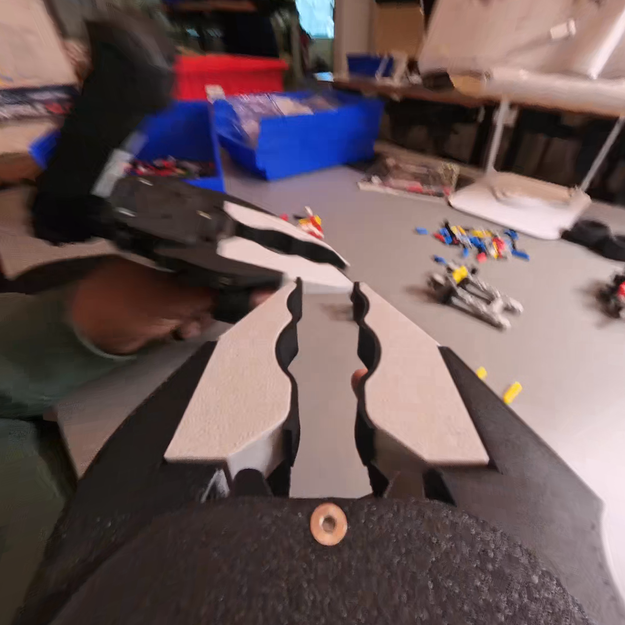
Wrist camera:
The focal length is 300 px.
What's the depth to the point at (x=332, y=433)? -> It's roughly 215 millimetres from the lens.
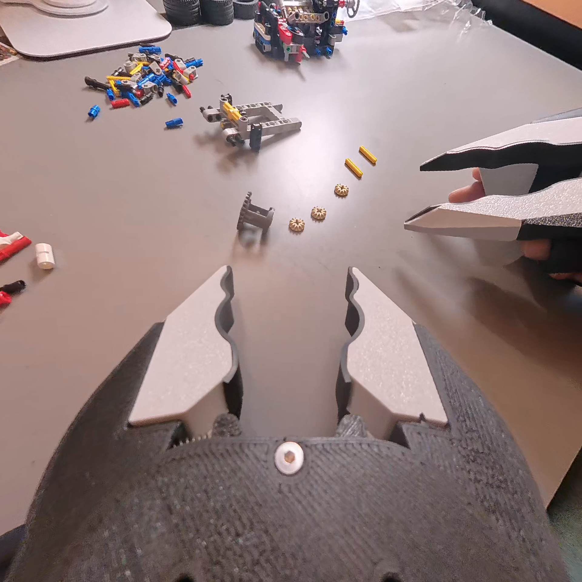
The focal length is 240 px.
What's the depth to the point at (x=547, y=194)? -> It's roughly 135 millimetres from the lens.
